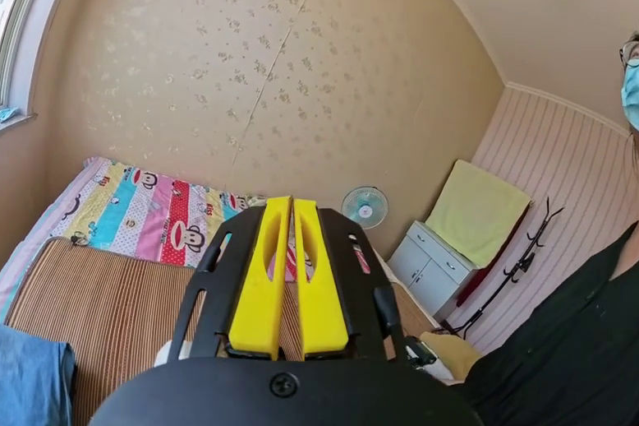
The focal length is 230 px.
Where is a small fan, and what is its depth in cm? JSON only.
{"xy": [366, 206], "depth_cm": 200.6}
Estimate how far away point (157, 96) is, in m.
1.368
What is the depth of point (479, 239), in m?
2.180
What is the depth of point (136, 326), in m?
0.659
